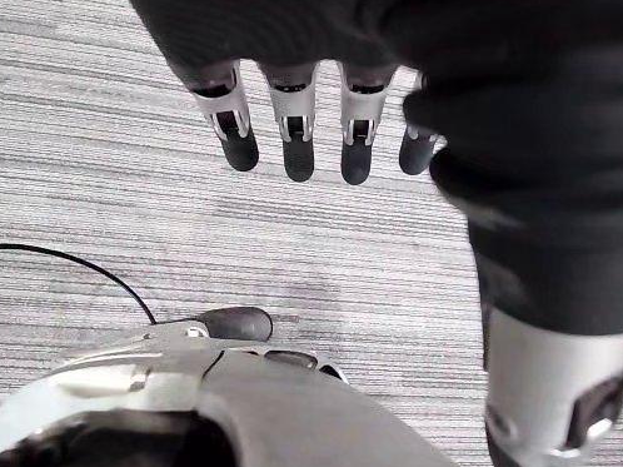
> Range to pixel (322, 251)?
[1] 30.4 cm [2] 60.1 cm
2
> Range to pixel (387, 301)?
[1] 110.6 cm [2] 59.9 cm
2
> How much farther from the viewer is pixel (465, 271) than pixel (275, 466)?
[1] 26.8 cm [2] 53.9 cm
2
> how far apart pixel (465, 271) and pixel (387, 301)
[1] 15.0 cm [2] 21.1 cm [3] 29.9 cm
1
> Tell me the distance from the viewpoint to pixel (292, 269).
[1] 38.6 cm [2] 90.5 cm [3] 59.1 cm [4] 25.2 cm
3
